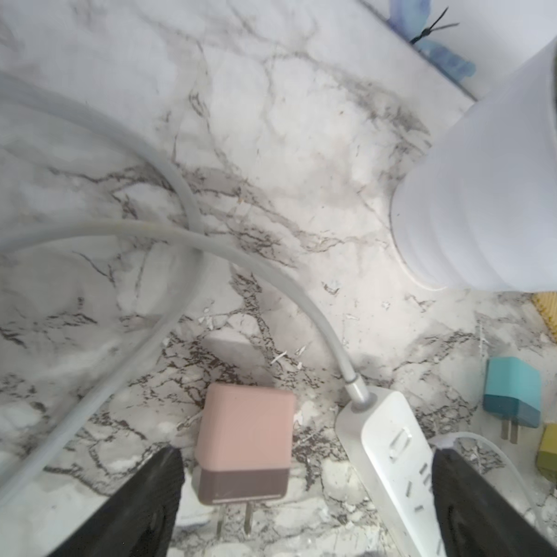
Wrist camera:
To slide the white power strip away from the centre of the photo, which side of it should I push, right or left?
left
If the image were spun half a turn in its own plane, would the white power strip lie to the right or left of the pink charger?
left
